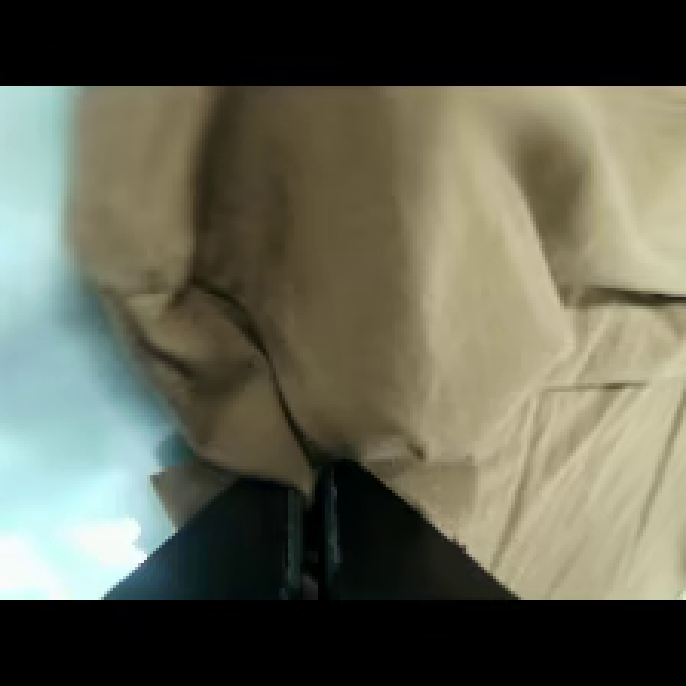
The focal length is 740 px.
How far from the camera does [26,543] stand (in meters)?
0.16

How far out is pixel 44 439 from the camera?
0.507 ft

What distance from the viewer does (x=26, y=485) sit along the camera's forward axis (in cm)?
15.6

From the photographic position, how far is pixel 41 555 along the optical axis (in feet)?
0.54

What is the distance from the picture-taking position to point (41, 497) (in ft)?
0.52
